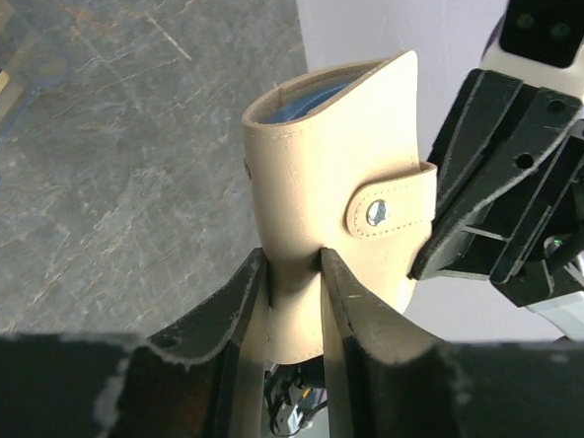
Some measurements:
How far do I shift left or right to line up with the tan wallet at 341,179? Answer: Roughly 1.5 cm to the right.
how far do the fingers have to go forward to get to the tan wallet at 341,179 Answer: About 1.0 cm.
